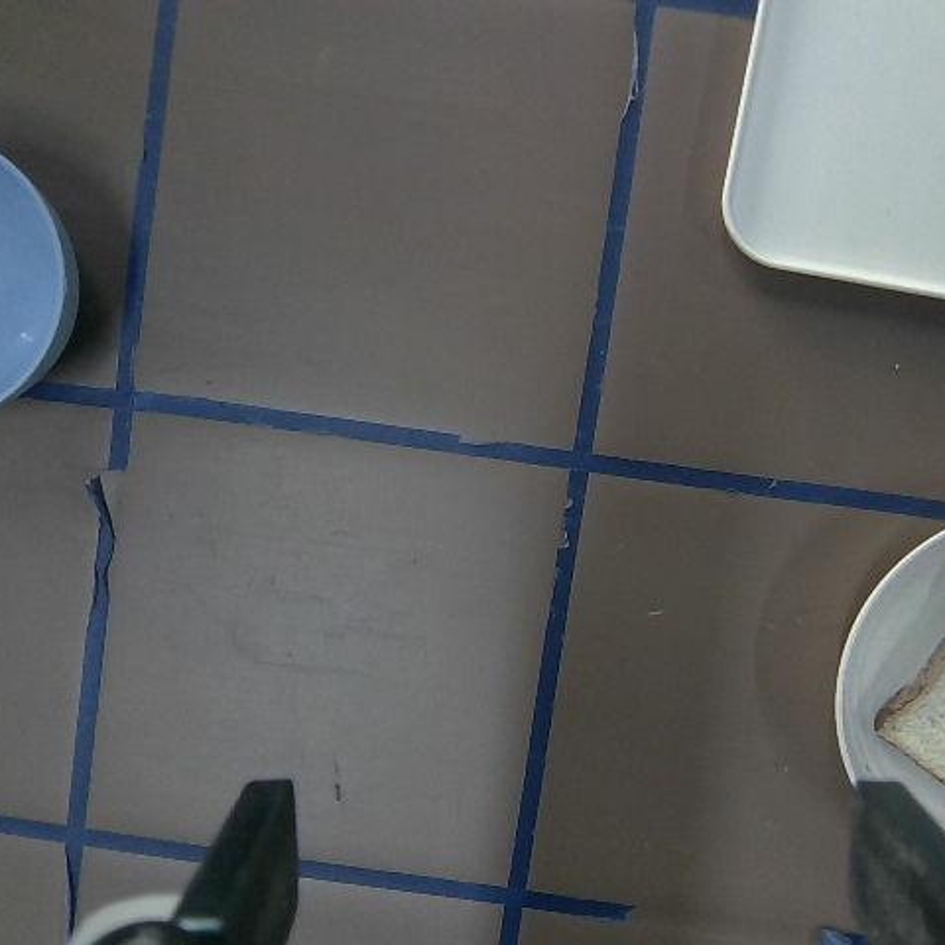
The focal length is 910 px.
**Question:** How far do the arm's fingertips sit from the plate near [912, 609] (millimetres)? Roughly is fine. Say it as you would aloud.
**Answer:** Three hundred seventy-two millimetres

